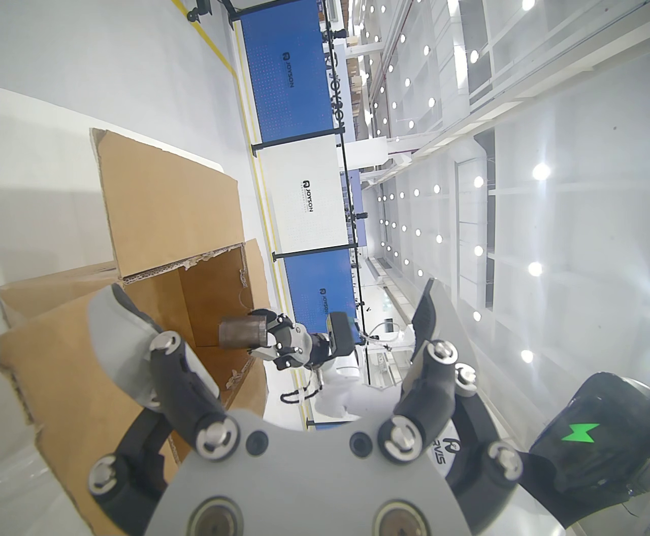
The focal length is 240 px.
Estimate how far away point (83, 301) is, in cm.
20.8
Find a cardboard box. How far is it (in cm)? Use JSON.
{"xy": [163, 237], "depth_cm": 24.0}
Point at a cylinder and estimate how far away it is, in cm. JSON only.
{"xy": [237, 332], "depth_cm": 35.0}
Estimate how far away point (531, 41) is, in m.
2.89
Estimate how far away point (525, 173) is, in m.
3.74
